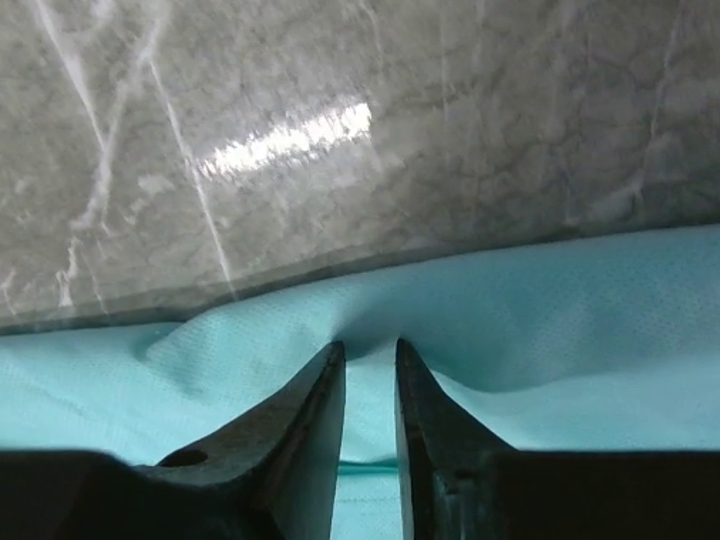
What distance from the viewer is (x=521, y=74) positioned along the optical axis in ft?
0.336

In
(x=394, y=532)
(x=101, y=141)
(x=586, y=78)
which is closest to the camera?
(x=586, y=78)

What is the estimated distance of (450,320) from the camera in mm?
138

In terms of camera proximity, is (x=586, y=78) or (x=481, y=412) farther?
(x=481, y=412)

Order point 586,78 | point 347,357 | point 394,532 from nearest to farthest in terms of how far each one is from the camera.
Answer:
1. point 586,78
2. point 347,357
3. point 394,532

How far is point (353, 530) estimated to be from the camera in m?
0.196

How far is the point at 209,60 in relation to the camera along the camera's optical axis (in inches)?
4.51

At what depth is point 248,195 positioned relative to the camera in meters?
0.135

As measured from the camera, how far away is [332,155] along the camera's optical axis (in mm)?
123

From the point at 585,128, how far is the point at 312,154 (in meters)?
0.057

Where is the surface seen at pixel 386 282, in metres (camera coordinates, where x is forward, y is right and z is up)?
(0.139, 0.007, -0.003)

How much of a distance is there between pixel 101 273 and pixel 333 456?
86 mm

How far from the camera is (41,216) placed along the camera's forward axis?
156 millimetres

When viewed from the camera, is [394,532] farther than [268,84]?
Yes

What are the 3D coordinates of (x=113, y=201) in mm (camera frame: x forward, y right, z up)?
(146, -63, 18)

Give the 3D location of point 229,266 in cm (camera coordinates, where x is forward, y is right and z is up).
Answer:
(15.3, -3.5, 0.1)

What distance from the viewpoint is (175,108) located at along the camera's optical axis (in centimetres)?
12.4

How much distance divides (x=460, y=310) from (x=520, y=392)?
0.106ft

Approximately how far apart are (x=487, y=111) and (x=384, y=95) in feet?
0.067

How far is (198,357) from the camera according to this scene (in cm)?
16.9

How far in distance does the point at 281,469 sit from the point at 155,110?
0.276 feet

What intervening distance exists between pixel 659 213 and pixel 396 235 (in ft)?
0.189

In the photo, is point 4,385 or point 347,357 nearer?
point 347,357
